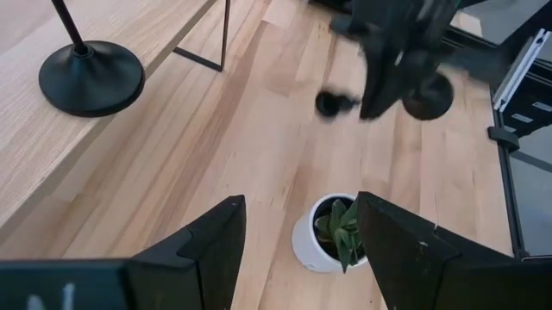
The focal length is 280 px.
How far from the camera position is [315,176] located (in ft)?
1.259

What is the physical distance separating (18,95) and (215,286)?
0.220 meters

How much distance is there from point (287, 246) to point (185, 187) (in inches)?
5.57

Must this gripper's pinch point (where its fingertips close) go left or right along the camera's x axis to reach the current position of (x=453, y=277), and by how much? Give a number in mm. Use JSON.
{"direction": "right", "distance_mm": 26}

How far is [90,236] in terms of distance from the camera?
290 mm

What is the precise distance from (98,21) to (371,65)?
0.261m

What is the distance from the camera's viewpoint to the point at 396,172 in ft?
1.372

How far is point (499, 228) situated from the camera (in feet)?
1.362

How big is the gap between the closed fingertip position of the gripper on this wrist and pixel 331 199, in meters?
0.192

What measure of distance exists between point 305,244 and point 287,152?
137 millimetres

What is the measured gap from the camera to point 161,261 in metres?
0.056

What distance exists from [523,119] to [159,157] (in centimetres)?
80.0

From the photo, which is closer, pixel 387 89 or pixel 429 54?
pixel 429 54

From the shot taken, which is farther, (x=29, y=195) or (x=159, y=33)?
(x=159, y=33)

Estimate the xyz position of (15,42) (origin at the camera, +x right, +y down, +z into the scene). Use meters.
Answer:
(-0.199, -0.087, 0.210)

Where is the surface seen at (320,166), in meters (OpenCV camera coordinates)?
(0.059, 0.013, 0.392)

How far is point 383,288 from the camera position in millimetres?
86

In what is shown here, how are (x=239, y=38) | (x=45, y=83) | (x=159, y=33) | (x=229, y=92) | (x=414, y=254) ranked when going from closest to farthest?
(x=414, y=254) < (x=45, y=83) < (x=159, y=33) < (x=229, y=92) < (x=239, y=38)

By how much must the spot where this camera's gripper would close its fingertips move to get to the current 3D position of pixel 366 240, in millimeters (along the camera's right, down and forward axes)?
(20, 10, -13)

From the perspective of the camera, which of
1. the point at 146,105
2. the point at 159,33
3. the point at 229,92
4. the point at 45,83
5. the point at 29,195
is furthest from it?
the point at 229,92

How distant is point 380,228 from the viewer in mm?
86

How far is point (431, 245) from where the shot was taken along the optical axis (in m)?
0.065

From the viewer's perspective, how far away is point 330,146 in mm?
412

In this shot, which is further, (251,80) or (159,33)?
(251,80)

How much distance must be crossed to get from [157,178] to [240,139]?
117mm

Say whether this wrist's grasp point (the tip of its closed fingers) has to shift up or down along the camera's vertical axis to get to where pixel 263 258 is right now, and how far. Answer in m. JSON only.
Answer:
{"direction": "down", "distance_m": 0.097}

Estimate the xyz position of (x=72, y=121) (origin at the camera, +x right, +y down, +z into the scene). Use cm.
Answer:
(-14.4, -2.5, 19.3)
